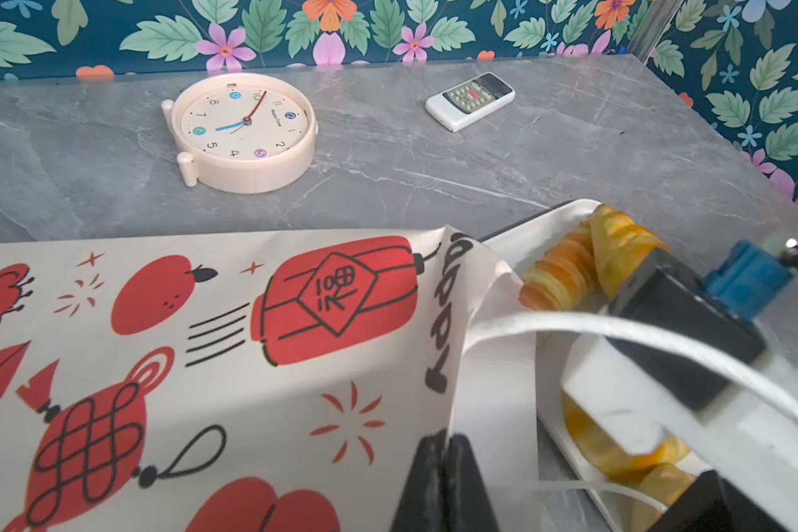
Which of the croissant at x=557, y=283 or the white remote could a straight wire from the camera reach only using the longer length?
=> The white remote.
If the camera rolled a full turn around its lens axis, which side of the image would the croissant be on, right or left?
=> Right.
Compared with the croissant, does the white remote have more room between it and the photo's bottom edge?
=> Yes.
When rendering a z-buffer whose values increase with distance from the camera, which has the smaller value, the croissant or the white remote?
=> The croissant.
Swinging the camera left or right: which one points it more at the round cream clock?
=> Left.
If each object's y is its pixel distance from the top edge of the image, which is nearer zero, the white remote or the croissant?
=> The white remote.
